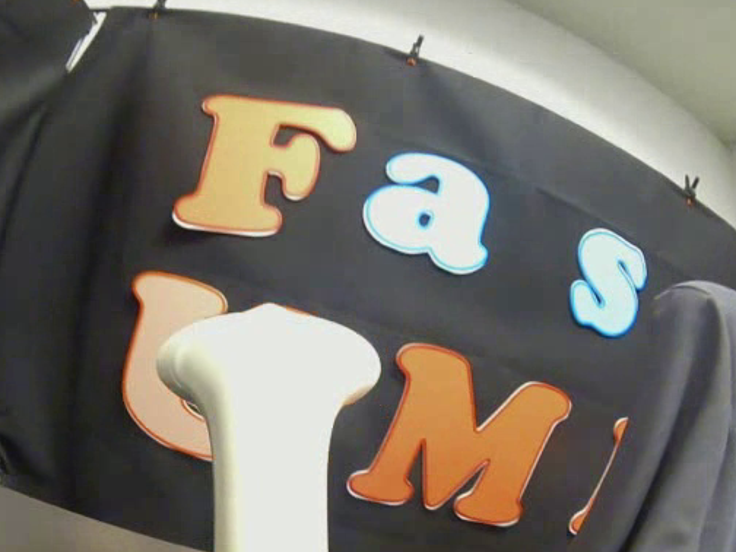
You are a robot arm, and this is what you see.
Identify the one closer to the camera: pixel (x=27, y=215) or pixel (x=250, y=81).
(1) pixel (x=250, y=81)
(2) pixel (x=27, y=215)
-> (2)
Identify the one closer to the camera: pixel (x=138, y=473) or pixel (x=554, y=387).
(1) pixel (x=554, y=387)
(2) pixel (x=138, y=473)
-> (2)
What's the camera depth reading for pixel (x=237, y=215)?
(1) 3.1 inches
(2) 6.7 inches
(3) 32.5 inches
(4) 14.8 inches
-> (3)
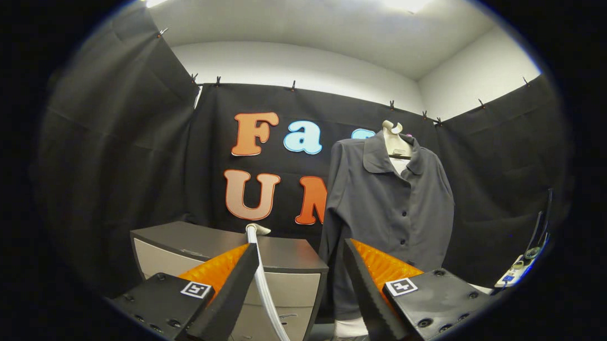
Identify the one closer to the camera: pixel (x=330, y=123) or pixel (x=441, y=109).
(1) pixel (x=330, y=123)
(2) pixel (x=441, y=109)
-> (1)
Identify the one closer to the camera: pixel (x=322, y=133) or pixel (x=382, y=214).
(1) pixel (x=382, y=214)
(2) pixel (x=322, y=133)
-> (1)
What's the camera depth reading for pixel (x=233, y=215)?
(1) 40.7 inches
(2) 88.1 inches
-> (1)
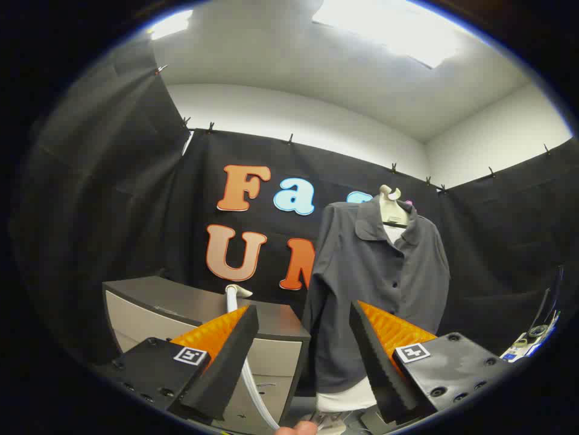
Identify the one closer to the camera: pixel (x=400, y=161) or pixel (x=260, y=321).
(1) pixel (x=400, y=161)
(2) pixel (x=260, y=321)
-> (2)
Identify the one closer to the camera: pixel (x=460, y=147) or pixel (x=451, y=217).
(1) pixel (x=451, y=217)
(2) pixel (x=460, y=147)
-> (1)
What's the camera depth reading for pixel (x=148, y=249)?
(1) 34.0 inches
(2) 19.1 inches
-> (1)
